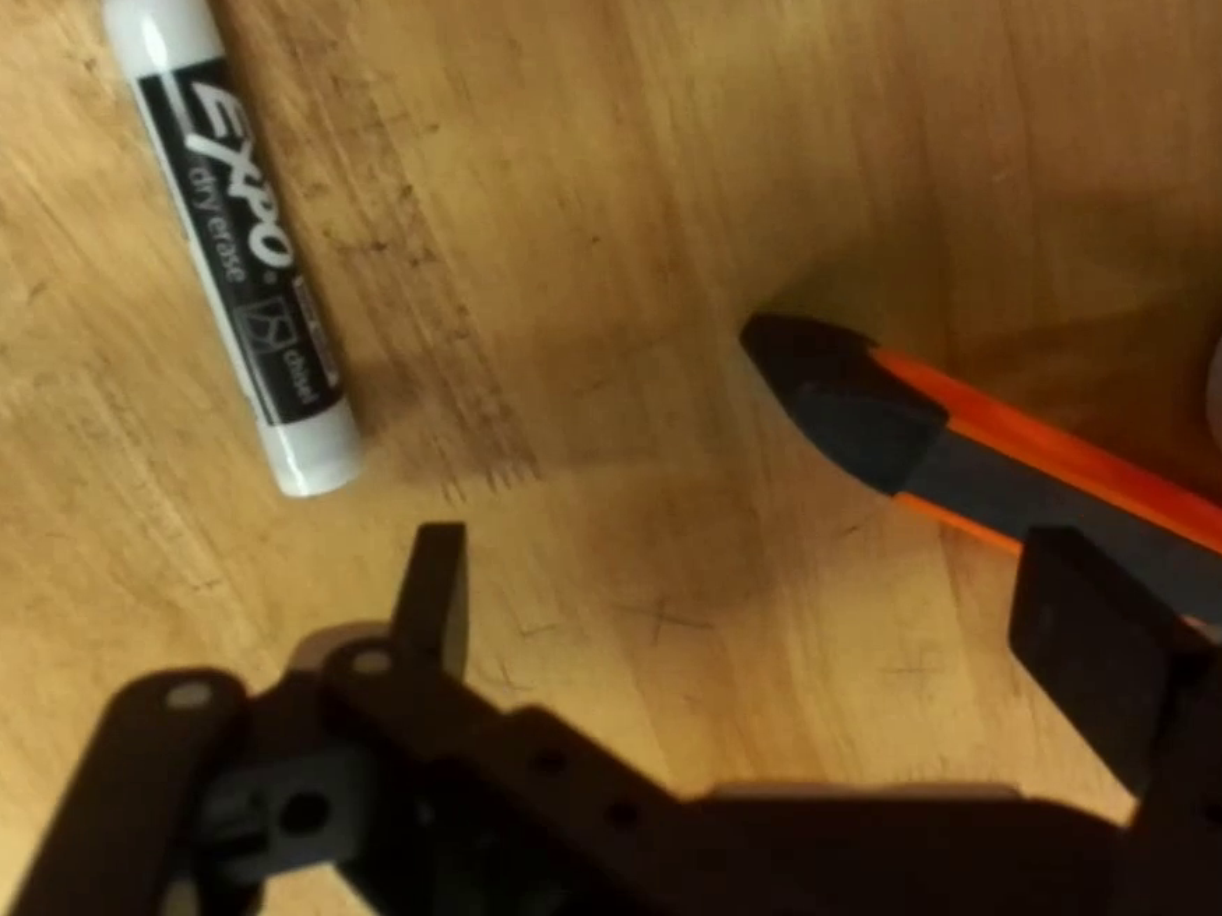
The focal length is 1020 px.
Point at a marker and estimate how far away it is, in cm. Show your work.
Pixel: (242, 232)
Edge pixels: (177, 208), (267, 174)
Apparent size = √((267 - 177)² + (208 - 174)²) = 96 px
True size ≈ 1.6 cm
Depth = focal length × true size / apparent size = 1020 × 1.6 / 96 = 17.0 cm
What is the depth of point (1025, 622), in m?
0.157
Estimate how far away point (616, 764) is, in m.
0.091
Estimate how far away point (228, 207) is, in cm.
17.4
